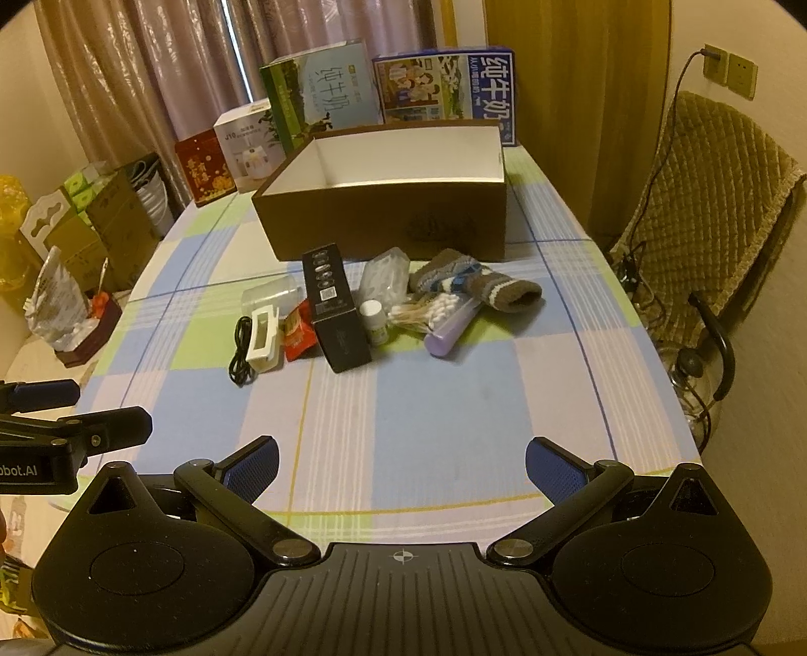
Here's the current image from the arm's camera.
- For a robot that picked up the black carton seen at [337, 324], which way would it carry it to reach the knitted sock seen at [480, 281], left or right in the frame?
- Right
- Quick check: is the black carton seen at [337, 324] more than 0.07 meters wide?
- No
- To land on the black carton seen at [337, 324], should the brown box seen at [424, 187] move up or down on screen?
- Down
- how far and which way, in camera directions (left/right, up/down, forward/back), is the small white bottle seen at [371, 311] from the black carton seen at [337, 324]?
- Right: 0.029 meters, up: 0.016 meters and forward: 0.036 meters
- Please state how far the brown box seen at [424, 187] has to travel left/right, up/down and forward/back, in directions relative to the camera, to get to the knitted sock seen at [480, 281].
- Right: 0.056 meters, down: 0.117 meters and back: 0.027 meters
